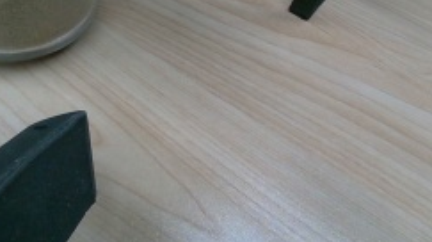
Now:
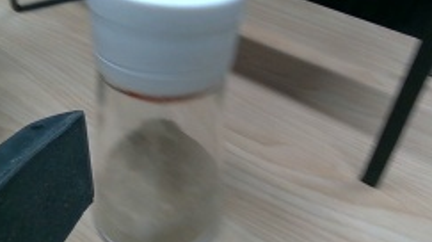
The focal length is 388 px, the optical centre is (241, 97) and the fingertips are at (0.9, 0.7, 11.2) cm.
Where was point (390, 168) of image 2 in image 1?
[324, 3]
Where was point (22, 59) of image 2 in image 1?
out of view
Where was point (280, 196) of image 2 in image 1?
[186, 14]
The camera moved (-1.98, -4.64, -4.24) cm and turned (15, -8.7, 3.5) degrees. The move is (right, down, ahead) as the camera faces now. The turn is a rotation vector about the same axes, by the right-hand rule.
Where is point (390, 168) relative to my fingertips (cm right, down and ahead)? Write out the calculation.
Same point in image 1: (324, 3)
Lens distortion: small
With the camera's turn undone = (324, 3) rotated by (-15, 8.7, -3.5) degrees = (382, 98)
Parallax in y = 98 - 168 = -70 px
Pixels from centre = 98 - 97 = 1 px
Depth = (focal length * move down - pixels from centre * move ahead) / parallax = (388 * (-4.64) - 1 * (-4.24)) / (-70) = (-1800.32 - (-4.24)) / (-70) = -1796.08 / (-70) = 25.7 cm
Right of the camera = (x - centre x) * depth / focal length = (390 - 241) * 25.7 / 388 = 9.9 cm
Down from the camera = (y - centre y) * depth / focal length = (168 - 97) * 25.7 / 388 = 4.7 cm
Offset = (right, down, depth) - fingertips = (9.9, 4.7, 25.7) - (0.9, 0.7, 11.2) = (9.0, 4.0, 14.5) cm
Would closing now pinch that exact spot? no
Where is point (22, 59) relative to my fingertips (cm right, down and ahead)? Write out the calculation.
Same point in image 1: out of view, so can't triangulate
Depth by eye: about 30.0 cm
Right of the camera: about -17.1 cm
Down from the camera: about -3.0 cm
Offset = (right, down, depth) - fingertips = (-17.1, -3.0, 30.0) - (0.9, 0.7, 11.2) = (-18.0, -3.7, 18.8) cm
Would closing now pinch that exact spot? no
